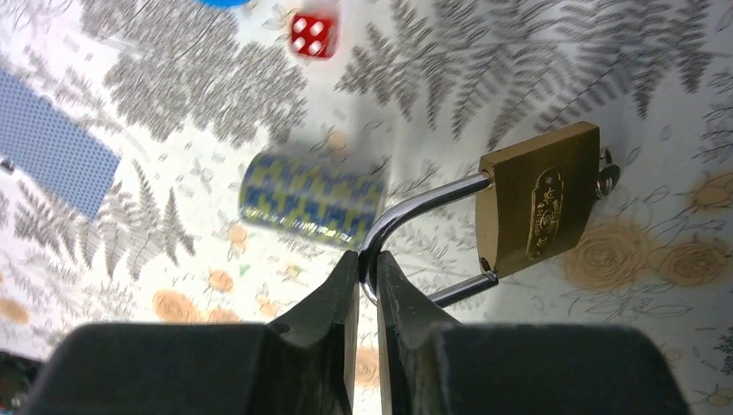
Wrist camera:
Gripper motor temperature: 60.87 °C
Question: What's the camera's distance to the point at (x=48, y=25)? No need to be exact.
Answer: 20 centimetres.

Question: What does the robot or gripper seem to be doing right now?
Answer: It seems to be picking up or holding a padlock by its shackle.

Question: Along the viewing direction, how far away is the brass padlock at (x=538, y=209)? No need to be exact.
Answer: 14 centimetres.

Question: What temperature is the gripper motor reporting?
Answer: 60.87 °C

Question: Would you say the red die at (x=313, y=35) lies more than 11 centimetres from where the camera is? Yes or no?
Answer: Yes.

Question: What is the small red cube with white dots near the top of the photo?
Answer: It is a red die.

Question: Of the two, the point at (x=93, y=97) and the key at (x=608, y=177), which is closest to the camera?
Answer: The key at (x=608, y=177).

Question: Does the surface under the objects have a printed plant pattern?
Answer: Yes, ferns and flowers.

